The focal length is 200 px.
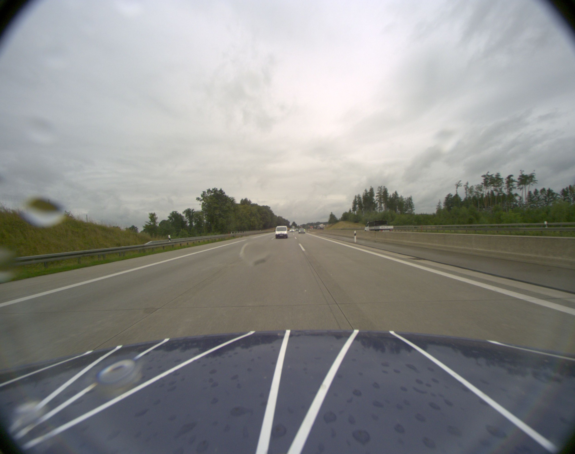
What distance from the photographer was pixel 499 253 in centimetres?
780

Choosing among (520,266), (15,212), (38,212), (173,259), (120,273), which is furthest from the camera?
(38,212)

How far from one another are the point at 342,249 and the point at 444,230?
85.3 feet

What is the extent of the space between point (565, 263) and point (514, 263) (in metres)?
1.29

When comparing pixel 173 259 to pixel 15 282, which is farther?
pixel 173 259

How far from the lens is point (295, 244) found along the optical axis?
19.3m

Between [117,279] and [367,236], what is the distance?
19933 mm

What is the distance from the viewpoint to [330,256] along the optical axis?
36.7 feet

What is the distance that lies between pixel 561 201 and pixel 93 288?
117m

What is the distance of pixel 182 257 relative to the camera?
12.4 metres

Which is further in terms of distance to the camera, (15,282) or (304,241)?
(304,241)

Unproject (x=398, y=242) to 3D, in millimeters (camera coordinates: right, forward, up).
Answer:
(8132, 14922, -967)

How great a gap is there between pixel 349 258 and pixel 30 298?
1110cm

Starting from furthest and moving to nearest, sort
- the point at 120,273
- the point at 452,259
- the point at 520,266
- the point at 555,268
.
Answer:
the point at 452,259 → the point at 120,273 → the point at 520,266 → the point at 555,268

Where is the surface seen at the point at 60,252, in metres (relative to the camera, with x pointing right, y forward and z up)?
(-13.88, 12.29, -1.41)

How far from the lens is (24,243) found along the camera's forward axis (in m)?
11.3

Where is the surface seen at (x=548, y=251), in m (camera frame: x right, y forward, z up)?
(8.18, 6.35, -0.69)

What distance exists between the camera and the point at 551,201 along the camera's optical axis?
233 ft

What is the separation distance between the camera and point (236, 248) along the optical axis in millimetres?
17541

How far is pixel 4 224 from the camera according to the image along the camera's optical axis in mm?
11854

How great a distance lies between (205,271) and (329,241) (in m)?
15.2

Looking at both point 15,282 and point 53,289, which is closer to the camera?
point 53,289

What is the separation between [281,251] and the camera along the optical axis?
14.5 m
